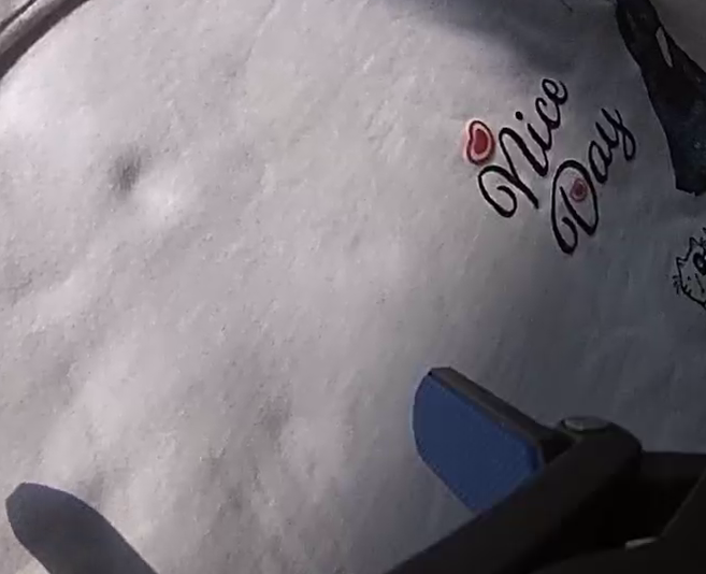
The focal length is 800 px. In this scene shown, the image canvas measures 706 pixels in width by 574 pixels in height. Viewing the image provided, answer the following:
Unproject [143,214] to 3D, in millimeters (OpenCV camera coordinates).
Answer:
(-51, -18, 191)

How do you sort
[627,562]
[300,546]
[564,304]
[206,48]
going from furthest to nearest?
[564,304] → [206,48] → [300,546] → [627,562]

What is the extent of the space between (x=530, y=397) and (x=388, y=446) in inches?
1.89

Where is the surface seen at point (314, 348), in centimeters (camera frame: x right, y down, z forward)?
(-0.9, 1.5, 20.2)

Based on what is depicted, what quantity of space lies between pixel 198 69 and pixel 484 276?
9.9cm

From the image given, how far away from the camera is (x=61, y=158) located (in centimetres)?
18.6

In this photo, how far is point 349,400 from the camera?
20.2cm

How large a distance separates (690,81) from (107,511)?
27.2 cm

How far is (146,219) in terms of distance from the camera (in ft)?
0.63

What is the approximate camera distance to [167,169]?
0.646ft

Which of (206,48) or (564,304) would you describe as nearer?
(206,48)

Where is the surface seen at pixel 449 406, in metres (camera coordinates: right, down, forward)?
(0.017, 0.020, 0.134)

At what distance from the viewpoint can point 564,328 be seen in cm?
23.8

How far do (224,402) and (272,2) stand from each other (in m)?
0.12

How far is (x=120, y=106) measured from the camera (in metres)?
0.20

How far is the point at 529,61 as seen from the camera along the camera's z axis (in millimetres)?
262

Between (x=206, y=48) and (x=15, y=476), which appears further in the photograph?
(x=206, y=48)

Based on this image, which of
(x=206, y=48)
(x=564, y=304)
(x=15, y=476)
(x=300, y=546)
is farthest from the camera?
(x=564, y=304)

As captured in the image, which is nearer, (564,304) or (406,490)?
(406,490)

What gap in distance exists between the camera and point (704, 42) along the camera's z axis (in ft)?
1.04

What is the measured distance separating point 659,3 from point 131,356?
0.26 meters

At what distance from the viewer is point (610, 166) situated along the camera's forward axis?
267 mm

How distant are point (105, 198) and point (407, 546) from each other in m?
0.12
